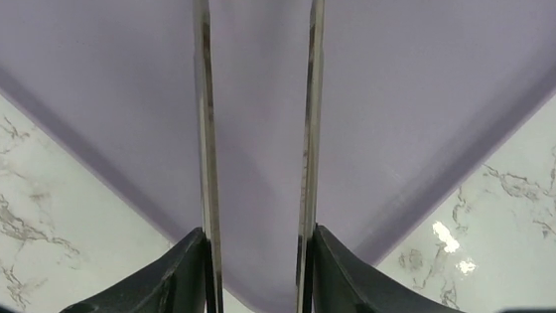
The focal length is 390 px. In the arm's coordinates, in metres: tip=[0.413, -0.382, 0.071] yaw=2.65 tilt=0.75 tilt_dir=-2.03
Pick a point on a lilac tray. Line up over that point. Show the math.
Lilac tray: pixel (443, 56)
Going straight down, the gripper lands at: (262, 210)
Error right in the image ≈ 0.087 m
Error up in the image ≈ 0.076 m
Image right, in the arm's axes = (cos(yaw), sin(yaw)) = (cos(2.65), sin(2.65)) = (-0.882, 0.472)
Image up, in the arm's axes = (-sin(yaw), cos(yaw)) = (-0.472, -0.882)
Move = error right · image right + error up · image up = 0.087 · (-0.882, 0.472) + 0.076 · (-0.472, -0.882) = (-0.113, -0.026) m
Goal = tip + move = (0.413, -0.382) + (-0.113, -0.026) = (0.300, -0.408) m
Distance to move = √((-0.113)² + (-0.026)²) = 0.116 m
Lined up to begin with (within 0.02 m)? 0.116 ≥ 0.02, so no
